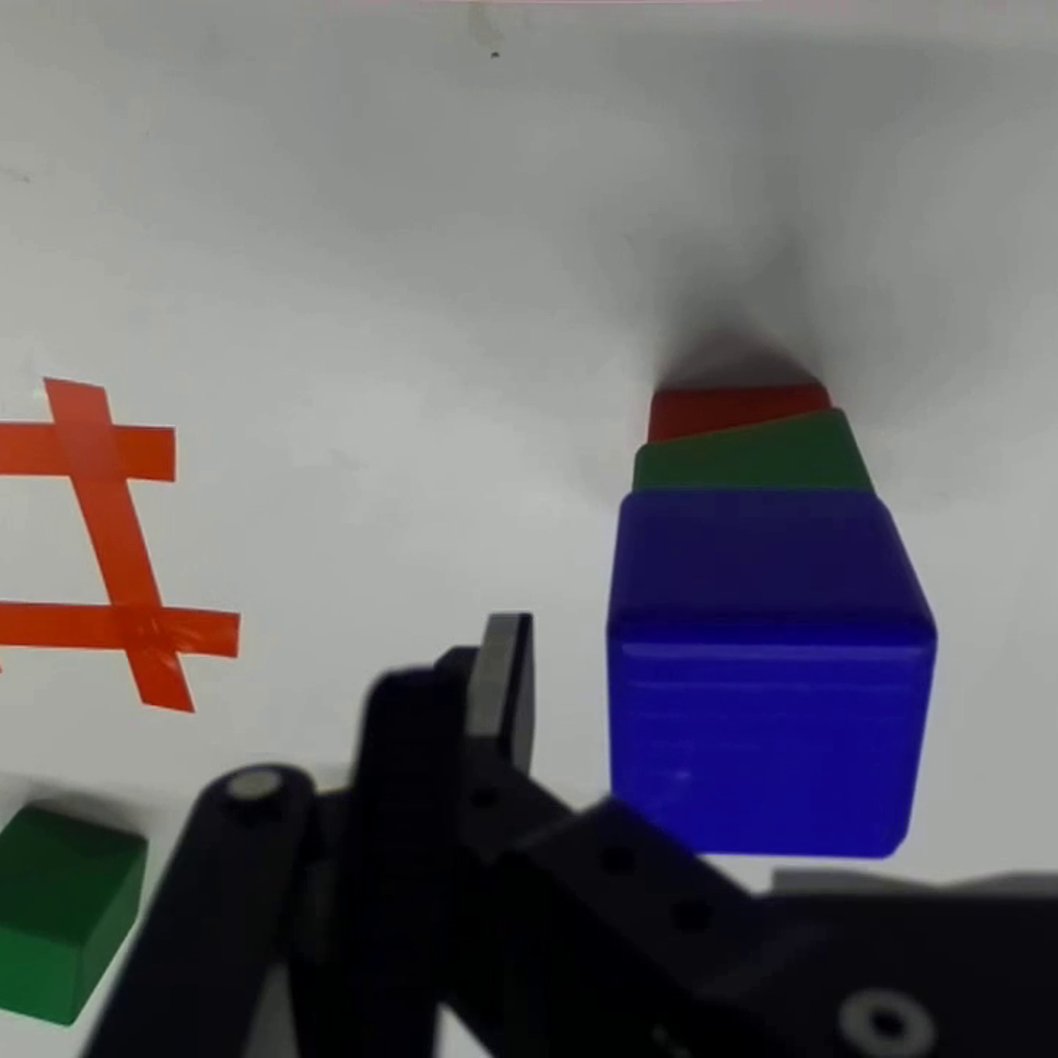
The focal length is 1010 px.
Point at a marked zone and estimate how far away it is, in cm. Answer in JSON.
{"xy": [119, 529], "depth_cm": 32.5}
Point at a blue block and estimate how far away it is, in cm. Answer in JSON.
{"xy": [770, 669], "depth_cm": 15.2}
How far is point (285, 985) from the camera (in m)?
0.084
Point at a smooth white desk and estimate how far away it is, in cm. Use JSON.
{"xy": [344, 263], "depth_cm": 27.9}
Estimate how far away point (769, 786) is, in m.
0.163
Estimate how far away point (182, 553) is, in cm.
32.8
